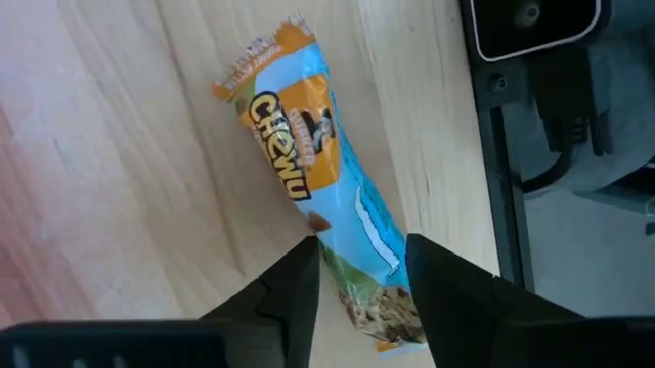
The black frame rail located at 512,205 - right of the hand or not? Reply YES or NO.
YES

